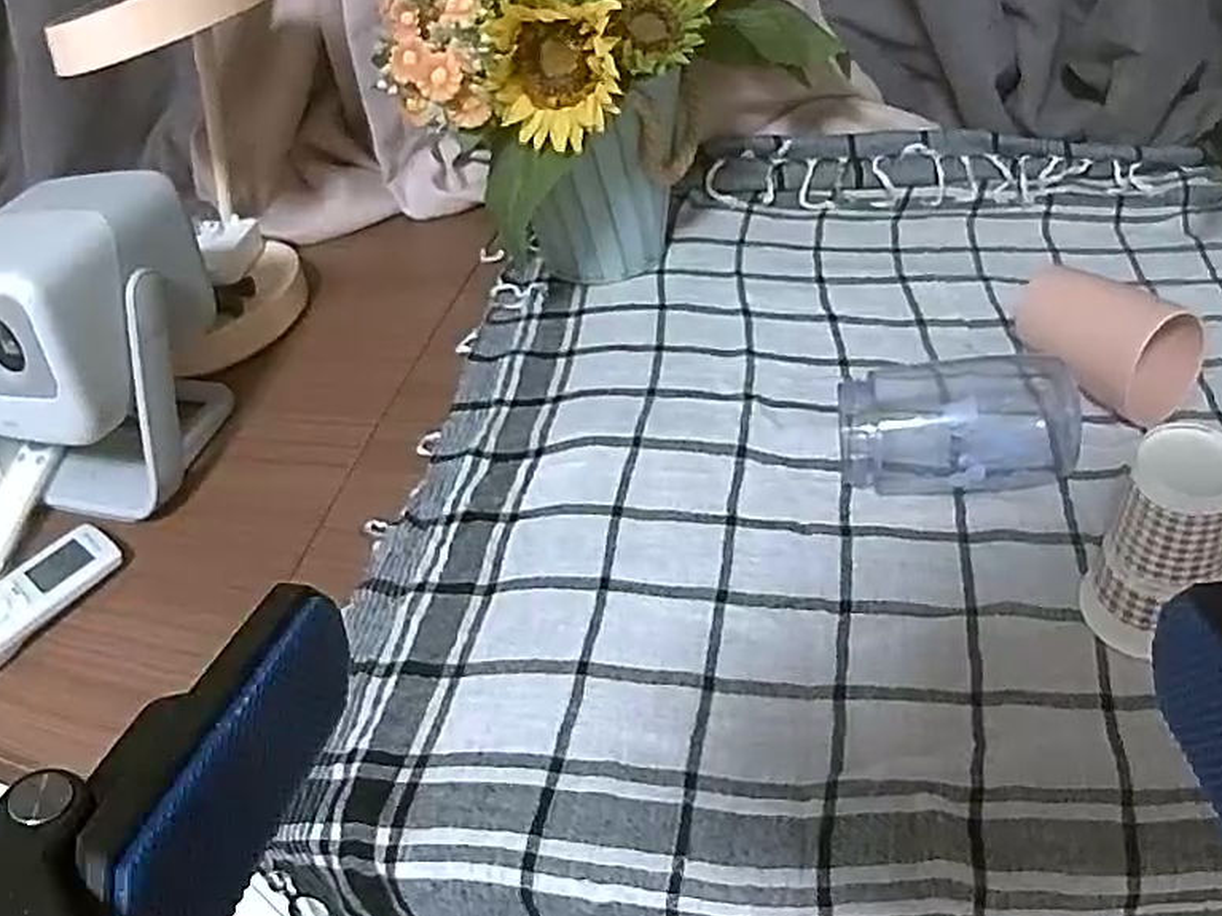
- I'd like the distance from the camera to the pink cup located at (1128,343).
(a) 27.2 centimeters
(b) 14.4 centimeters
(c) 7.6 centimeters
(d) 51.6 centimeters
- d
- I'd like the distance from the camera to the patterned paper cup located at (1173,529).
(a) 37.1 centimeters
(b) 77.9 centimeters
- a
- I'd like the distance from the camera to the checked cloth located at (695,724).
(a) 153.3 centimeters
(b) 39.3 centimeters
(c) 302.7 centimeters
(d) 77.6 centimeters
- b
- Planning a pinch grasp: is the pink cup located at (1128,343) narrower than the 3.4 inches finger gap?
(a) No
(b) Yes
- b
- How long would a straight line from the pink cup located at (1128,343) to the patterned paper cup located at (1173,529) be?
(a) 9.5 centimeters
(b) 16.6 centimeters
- b
